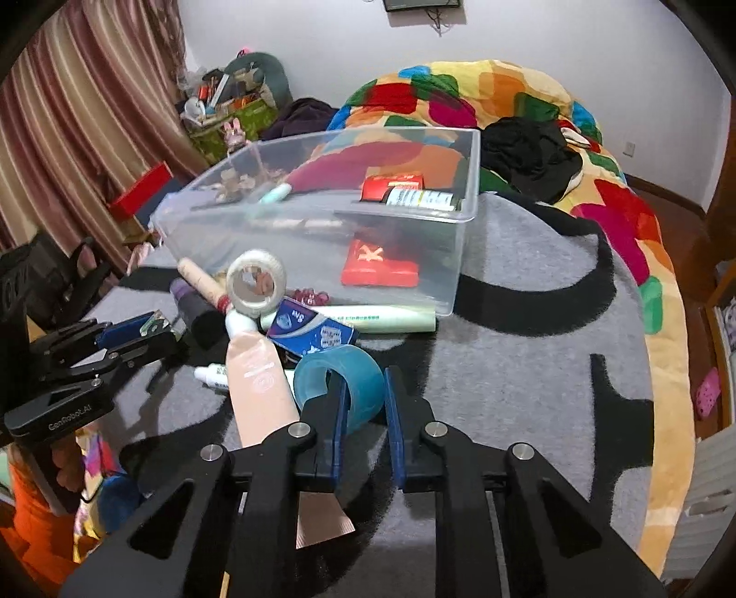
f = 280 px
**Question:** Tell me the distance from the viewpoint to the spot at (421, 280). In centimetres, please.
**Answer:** About 15.1 centimetres

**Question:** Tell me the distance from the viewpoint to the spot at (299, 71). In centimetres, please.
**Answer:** About 132.6 centimetres

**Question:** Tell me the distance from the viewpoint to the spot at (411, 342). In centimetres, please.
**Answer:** About 15.8 centimetres

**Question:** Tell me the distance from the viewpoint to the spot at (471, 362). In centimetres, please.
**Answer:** About 14.4 centimetres

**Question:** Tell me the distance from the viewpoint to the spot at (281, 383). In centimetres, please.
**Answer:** About 13.5 centimetres

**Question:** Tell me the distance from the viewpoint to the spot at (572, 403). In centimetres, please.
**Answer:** About 11.3 centimetres

